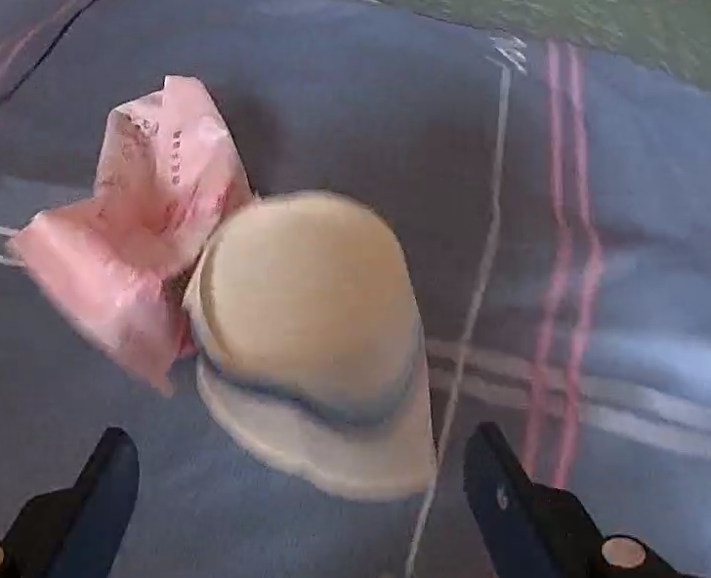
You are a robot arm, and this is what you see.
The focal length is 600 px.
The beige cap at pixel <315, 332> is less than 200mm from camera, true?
Yep

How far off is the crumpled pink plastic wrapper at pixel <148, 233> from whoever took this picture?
180mm

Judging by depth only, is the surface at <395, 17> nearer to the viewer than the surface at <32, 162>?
Nope

